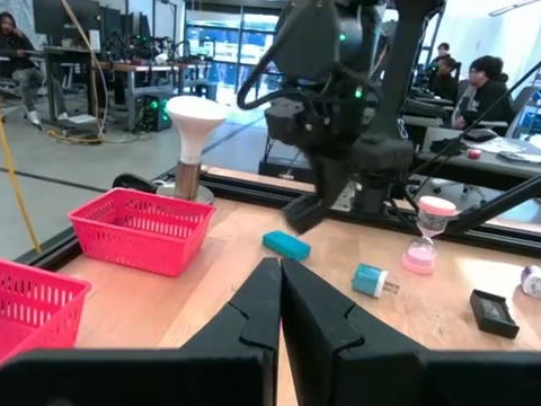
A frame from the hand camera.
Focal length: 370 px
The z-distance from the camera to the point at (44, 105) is 393.0 cm.
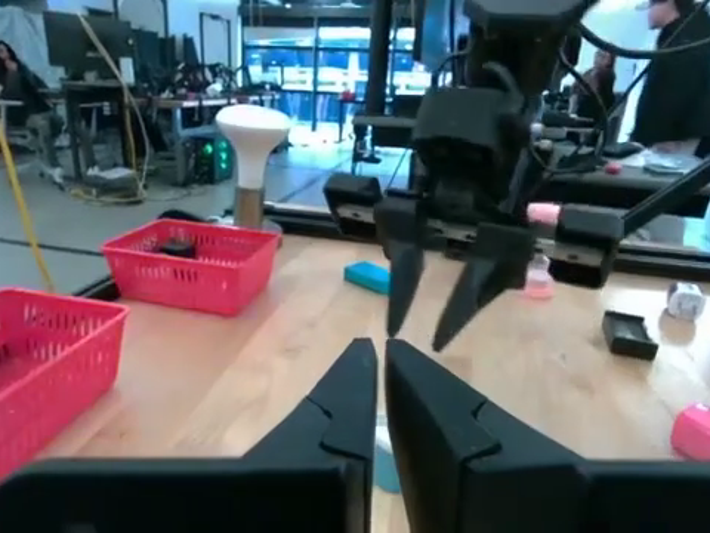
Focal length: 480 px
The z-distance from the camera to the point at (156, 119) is 406.2 cm.
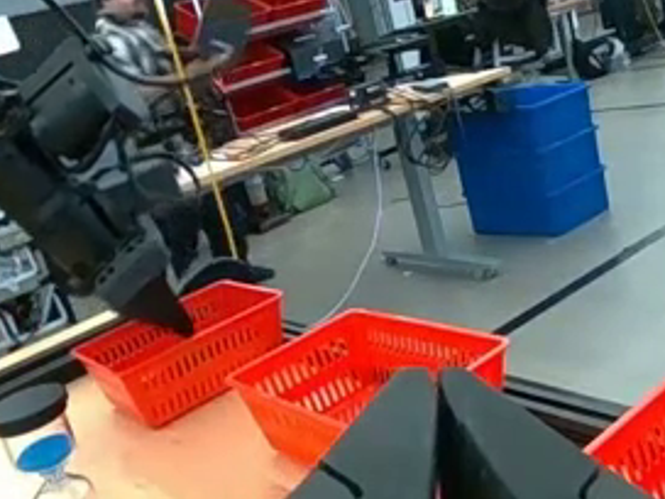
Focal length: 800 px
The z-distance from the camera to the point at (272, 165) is 231.3 cm.
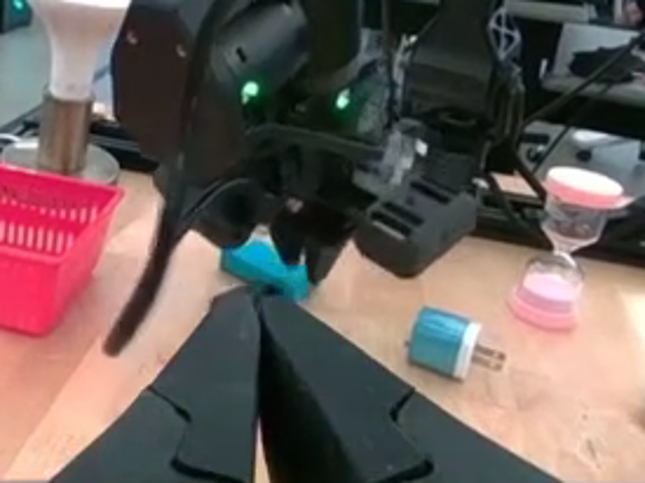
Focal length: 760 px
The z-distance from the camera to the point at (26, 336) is 40.6 cm.
